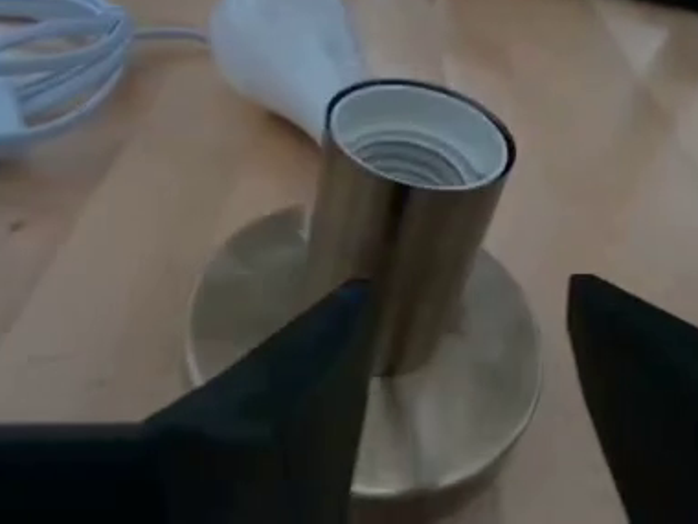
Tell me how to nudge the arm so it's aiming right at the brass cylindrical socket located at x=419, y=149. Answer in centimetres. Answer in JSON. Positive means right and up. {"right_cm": -0.9, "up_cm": 1.9}
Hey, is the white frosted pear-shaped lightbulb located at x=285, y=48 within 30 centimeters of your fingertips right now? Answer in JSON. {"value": true}
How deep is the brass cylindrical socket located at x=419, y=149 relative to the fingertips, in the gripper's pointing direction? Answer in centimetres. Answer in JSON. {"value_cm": 3.6}
